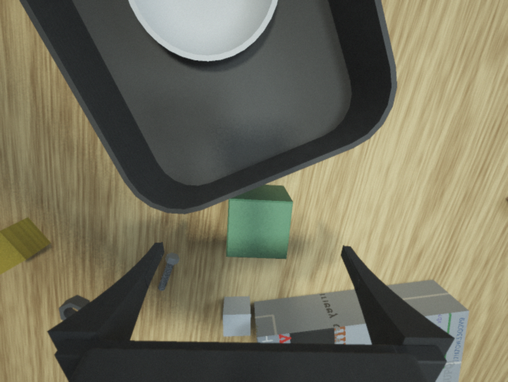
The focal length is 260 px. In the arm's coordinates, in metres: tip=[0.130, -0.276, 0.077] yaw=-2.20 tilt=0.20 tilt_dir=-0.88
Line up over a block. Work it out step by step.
Block: at (259, 223)
Where the gripper would land: (251, 232)
Gap right in the picture ~ 0.006 m
Gap up in the picture ~ 0.007 m
Picture right, in the arm's axes = (cos(yaw), sin(yaw)) = (cos(-2.20), sin(-2.20)) = (-0.589, -0.808)
Picture up, in the arm's axes = (-sin(yaw), cos(yaw)) = (0.808, -0.589)
Move = gap right * picture right + gap up * picture up = 0.006 * (-0.589, -0.808) + 0.007 * (0.808, -0.589) = (0.002, -0.009) m
Goal = tip + move = (0.130, -0.276) + (0.002, -0.009) = (0.132, -0.285) m
Distance to move = sqrt(0.002**2 + (-0.009)**2) = 0.009 m
Lined up before moving (within 0.02 m)? 0.009 < 0.02, so yes
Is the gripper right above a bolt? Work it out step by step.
Bolt: at (168, 269)
Where the gripper would land: (251, 232)
Gap right in the picture ~ -0.066 m
Gap up in the picture ~ -0.049 m
Picture right, in the arm's axes = (cos(yaw), sin(yaw)) = (cos(-2.20), sin(-2.20)) = (-0.589, -0.808)
Picture up, in the arm's axes = (-sin(yaw), cos(yaw)) = (0.808, -0.589)
Move = gap right * picture right + gap up * picture up = -0.066 * (-0.589, -0.808) + (-0.049) * (0.808, -0.589) = (-0.001, 0.082) m
Goal = tip + move = (0.130, -0.276) + (-0.001, 0.082) = (0.129, -0.194) m
Distance to move = sqrt((-0.001)**2 + 0.082**2) = 0.082 m
Lined up (within 0.02 m)? 0.082 >= 0.02, so no
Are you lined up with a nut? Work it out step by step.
Nut: at (72, 303)
Where the gripper would land: (251, 232)
Gap right in the picture ~ -0.144 m
Gap up in the picture ~ -0.078 m
Picture right, in the arm's axes = (cos(yaw), sin(yaw)) = (cos(-2.20), sin(-2.20)) = (-0.589, -0.808)
Picture up, in the arm's axes = (-sin(yaw), cos(yaw)) = (0.808, -0.589)
Move = gap right * picture right + gap up * picture up = -0.144 * (-0.589, -0.808) + (-0.078) * (0.808, -0.589) = (0.022, 0.162) m
Goal = tip + move = (0.130, -0.276) + (0.022, 0.162) = (0.152, -0.114) m
Distance to move = sqrt(0.022**2 + 0.162**2) = 0.163 m
Lined up (within 0.02 m)? 0.163 >= 0.02, so no
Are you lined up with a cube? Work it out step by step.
Cube: at (20, 243)
Where the gripper would land: (251, 232)
Gap right in the picture ~ -0.164 m
Gap up in the picture ~ -0.018 m
Picture right, in the arm's axes = (cos(yaw), sin(yaw)) = (cos(-2.20), sin(-2.20)) = (-0.589, -0.808)
Picture up, in the arm's axes = (-sin(yaw), cos(yaw)) = (0.808, -0.589)
Move = gap right * picture right + gap up * picture up = -0.164 * (-0.589, -0.808) + (-0.018) * (0.808, -0.589) = (0.082, 0.143) m
Goal = tip + move = (0.130, -0.276) + (0.082, 0.143) = (0.212, -0.133) m
Distance to move = sqrt(0.082**2 + 0.143**2) = 0.165 m
Lined up (within 0.02 m)? 0.165 >= 0.02, so no
